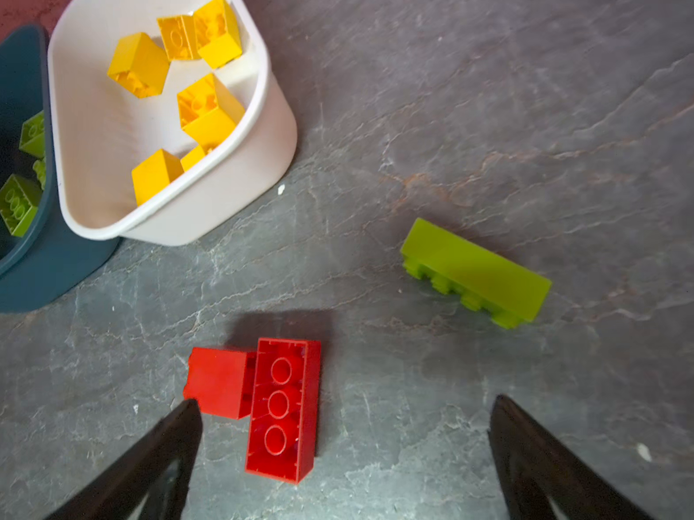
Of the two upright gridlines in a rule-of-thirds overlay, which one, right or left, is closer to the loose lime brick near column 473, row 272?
Right.
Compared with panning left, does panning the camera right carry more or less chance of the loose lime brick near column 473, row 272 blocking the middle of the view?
More.
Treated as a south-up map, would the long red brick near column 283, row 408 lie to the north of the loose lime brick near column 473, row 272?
Yes.
